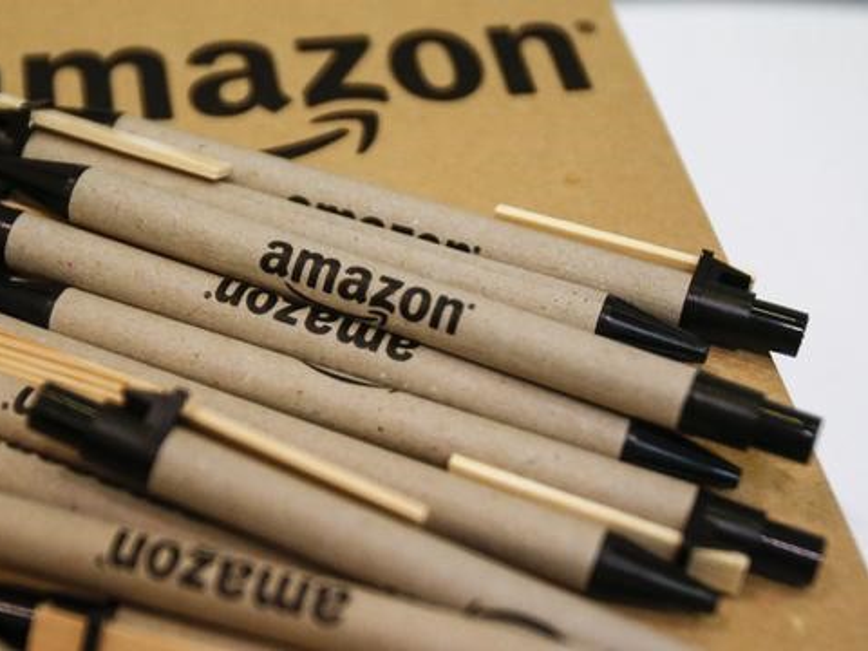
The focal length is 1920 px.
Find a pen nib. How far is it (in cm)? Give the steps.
Pixel: (677, 456)
Edges: (628, 438), (738, 480)
Apparent span = √((738 - 628)² + (480 - 438)²) = 118 px
Actual span ≈ 1.7 cm
Distance = focal length · actual span / apparent span = 1920 · 1.7 / 118 = 27.7 cm
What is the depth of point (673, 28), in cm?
39.5
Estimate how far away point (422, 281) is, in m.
0.288
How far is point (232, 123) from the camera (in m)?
0.349
